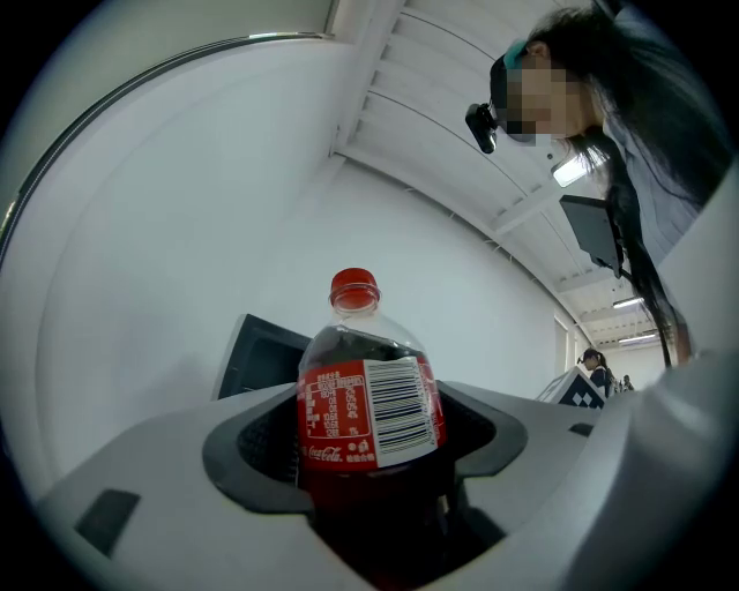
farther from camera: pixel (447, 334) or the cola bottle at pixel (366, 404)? pixel (447, 334)
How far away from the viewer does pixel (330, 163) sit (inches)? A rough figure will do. ~55 in
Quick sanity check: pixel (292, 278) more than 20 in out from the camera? yes
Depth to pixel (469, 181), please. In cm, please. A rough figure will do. ~146 cm
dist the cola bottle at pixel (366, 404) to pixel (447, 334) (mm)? ~1473 mm
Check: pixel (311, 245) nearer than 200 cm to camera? yes
